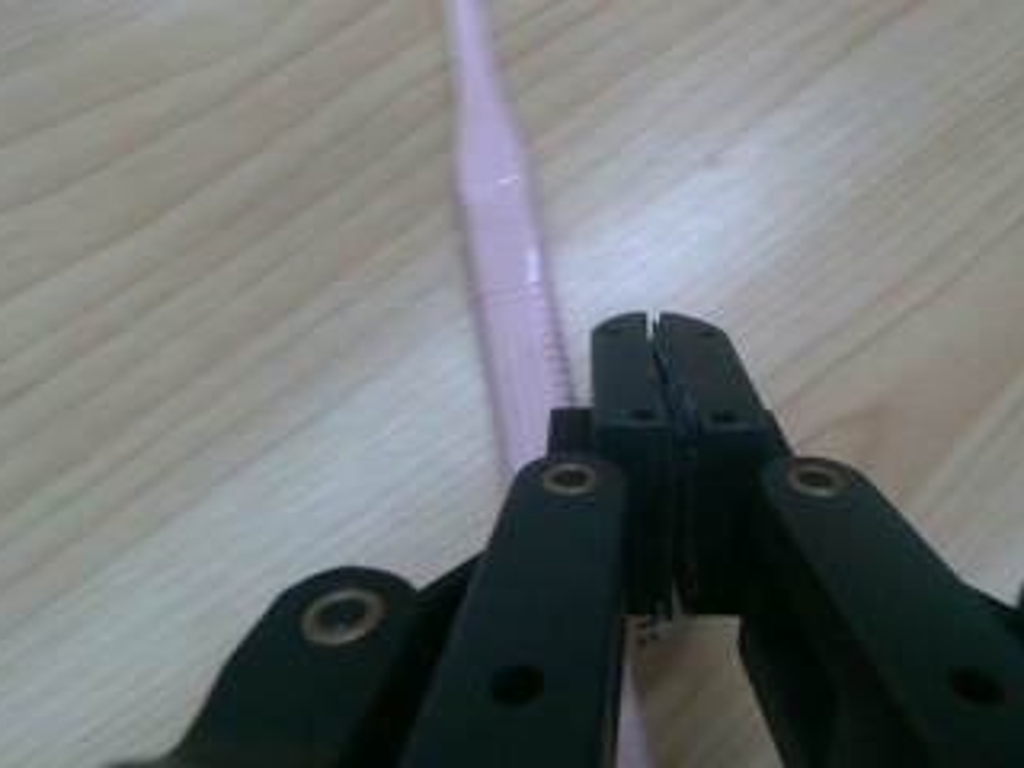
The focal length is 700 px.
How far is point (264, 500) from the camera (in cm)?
10.7
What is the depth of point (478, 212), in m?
0.125
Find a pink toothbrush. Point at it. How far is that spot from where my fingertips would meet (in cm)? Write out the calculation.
Where the fingertips would meet: pixel (638, 354), depth ≈ 10.8 cm
Pink toothbrush: pixel (526, 356), depth ≈ 11.8 cm
Ahead = object depth − fingertip depth = 11.8 − 10.8 = 1.0 cm
Right of the fingertips ≈ -1.9 cm
Down from the fingertips ≈ 0.0 cm
Total distance = √(ahead² + right² + down²) = √(1.0² + (-1.9)² + 0.0²) = 2.1 cm
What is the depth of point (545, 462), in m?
0.077
